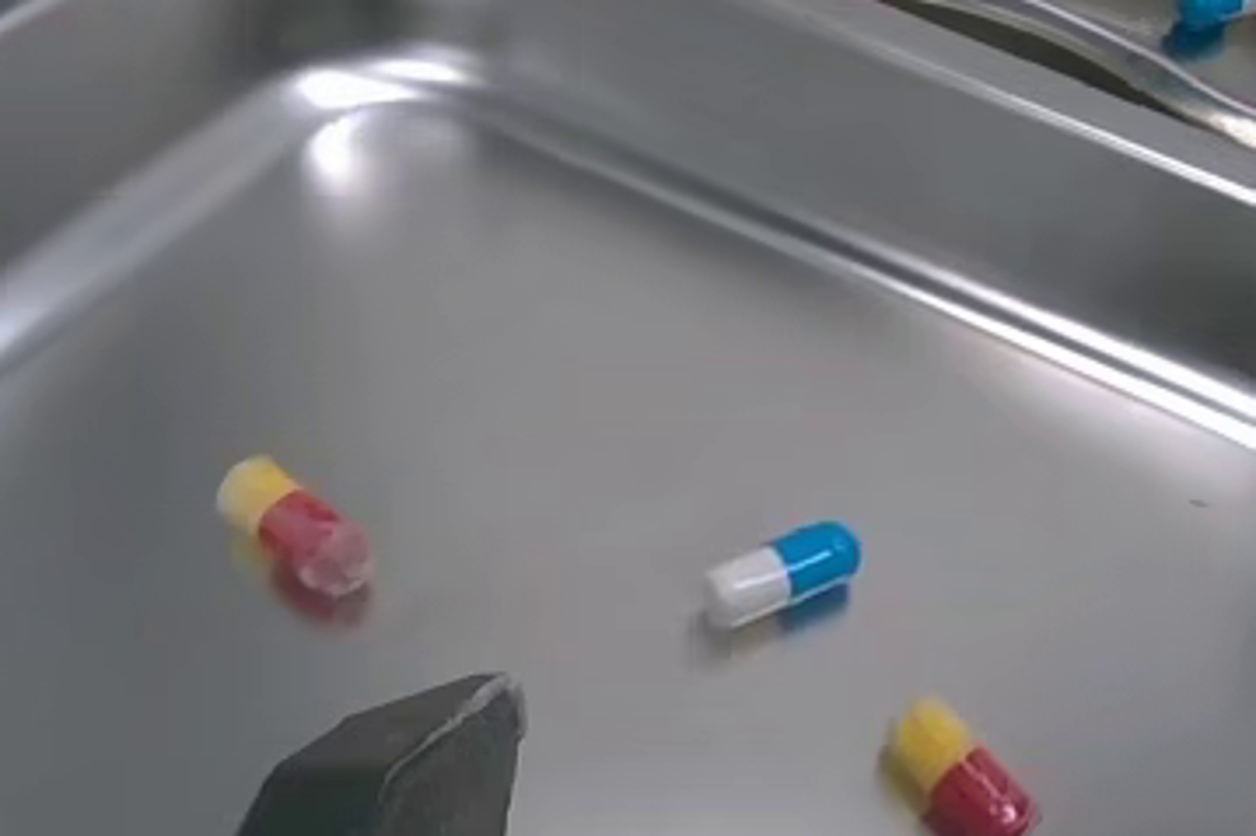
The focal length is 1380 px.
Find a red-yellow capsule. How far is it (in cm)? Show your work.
Location: (309, 536)
Edges: (229, 472), (366, 587)
Apparent size = sqrt((366 - 229)^2 + (587 - 472)^2) = 179 px
Physical size ≈ 1.9 cm
Depth = focal length * physical size / apparent size = 1380 * 1.9 / 179 = 14.6 cm
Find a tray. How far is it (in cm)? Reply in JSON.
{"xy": [614, 253], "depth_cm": 18.6}
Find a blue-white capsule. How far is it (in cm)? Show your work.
Location: (809, 561)
Edges: (709, 601), (856, 542)
Apparent size = sqrt((856 - 709)^2 + (601 - 542)^2) = 158 px
Physical size ≈ 1.8 cm
Depth = focal length * physical size / apparent size = 1380 * 1.8 / 158 = 15.7 cm
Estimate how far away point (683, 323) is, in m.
0.18
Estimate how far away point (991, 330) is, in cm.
18.9
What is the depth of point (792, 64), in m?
0.19
